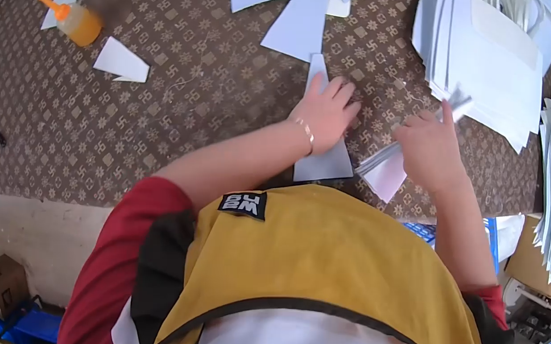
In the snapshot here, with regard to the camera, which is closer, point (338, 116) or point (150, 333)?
point (150, 333)

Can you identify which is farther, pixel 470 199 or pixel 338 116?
pixel 338 116

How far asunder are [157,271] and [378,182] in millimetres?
321

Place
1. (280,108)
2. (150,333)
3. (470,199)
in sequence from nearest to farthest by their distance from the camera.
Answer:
(150,333)
(470,199)
(280,108)

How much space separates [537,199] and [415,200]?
0.568 m

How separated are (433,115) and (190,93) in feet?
1.317

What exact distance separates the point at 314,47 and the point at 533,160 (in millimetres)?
779

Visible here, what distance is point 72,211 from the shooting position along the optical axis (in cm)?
108.2

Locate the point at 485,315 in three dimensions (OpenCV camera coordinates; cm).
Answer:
(20.2, 14.2, 18.2)

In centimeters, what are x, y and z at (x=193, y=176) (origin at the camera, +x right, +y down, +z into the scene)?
(-10.7, 0.6, 34.8)

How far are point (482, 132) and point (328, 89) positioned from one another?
1.426 ft

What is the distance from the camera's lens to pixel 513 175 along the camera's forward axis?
1.845ft

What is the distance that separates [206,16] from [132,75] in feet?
0.571

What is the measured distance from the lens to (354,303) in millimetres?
170

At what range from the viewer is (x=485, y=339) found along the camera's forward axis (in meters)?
0.158

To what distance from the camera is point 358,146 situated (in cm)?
50.0

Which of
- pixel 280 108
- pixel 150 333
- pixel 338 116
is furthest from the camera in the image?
pixel 280 108

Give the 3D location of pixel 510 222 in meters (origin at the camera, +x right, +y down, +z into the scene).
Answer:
(1.547, 0.333, 1.307)

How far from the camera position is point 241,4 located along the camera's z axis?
43.9 centimetres

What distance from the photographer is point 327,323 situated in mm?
165

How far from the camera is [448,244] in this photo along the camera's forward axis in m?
0.293

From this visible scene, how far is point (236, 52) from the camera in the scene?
1.502ft
